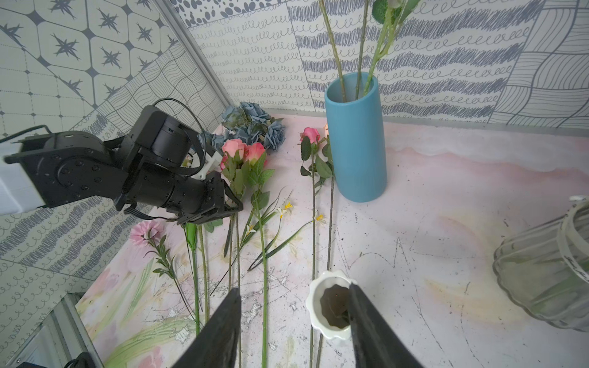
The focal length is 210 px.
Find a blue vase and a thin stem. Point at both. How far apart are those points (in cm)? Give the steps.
Blue vase: pixel (354, 118), depth ≈ 27.2 cm
Thin stem: pixel (324, 12), depth ≈ 26.7 cm
Difference across the image ≈ 13.4 cm
Depth difference = 27.2 - 26.7 = 0.5 cm
Total distance = √(difference across the image² + depth difference²) = √(13.4² + 0.5²) = 13.4 cm
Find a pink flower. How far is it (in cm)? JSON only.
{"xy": [150, 226], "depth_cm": 53.5}
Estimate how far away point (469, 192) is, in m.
0.36
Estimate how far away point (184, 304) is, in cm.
42.5
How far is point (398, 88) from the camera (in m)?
0.47
